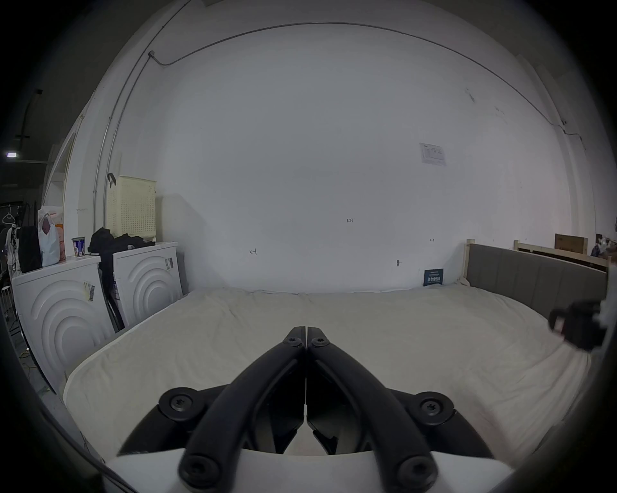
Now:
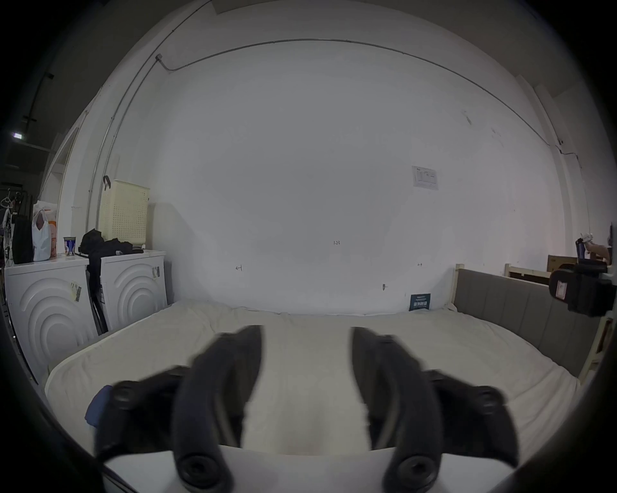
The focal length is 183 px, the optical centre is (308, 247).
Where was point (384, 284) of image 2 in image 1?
[398, 260]
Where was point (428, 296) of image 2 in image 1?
[441, 271]
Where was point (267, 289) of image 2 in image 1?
[283, 270]
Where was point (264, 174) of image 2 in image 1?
[273, 156]
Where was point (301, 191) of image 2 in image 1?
[311, 171]
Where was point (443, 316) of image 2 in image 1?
[456, 292]
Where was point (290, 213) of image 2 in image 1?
[302, 193]
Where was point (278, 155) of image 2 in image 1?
[286, 137]
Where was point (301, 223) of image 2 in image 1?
[314, 203]
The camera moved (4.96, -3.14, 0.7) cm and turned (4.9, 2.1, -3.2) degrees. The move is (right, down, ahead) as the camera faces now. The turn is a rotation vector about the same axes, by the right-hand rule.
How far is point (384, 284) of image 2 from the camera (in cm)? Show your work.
Same point in image 1: (398, 260)
Lens distortion: too large to triangulate
Depth ≈ 115.4 cm
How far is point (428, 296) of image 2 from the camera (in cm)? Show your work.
Same point in image 1: (441, 271)
Lens distortion: too large to triangulate
Depth ≈ 114.1 cm
